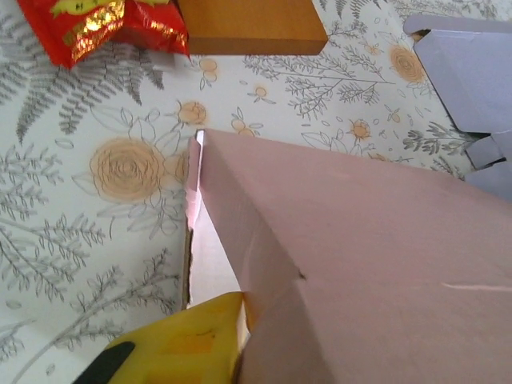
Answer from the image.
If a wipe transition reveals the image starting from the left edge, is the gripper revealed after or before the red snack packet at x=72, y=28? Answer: After.
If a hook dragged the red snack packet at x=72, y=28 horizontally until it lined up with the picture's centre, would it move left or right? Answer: Right.
